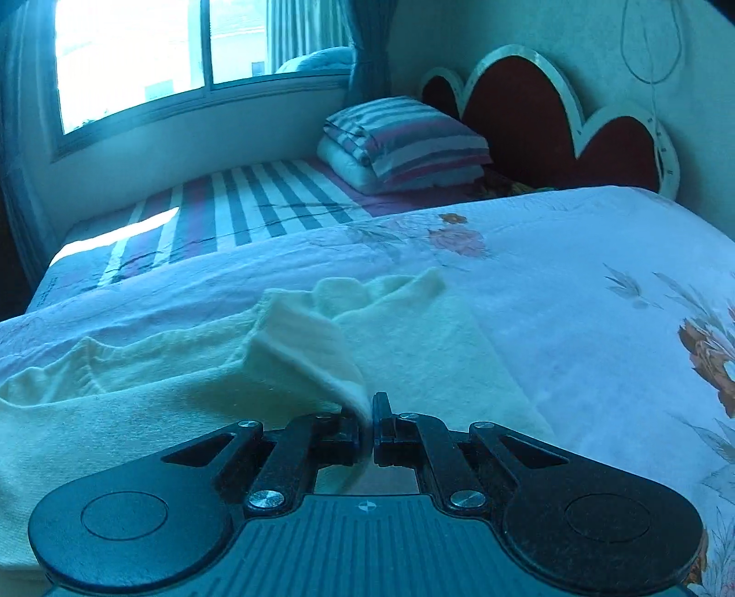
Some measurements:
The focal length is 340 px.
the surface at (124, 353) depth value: 20.9 cm
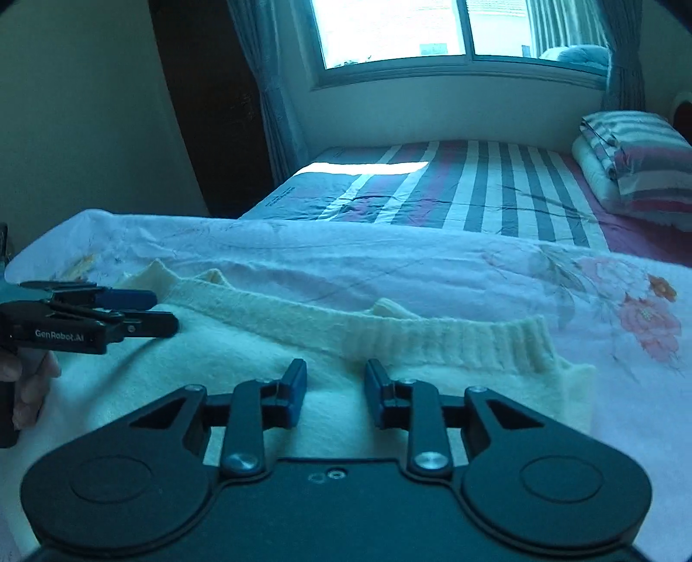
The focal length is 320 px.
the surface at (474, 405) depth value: 8.0 cm
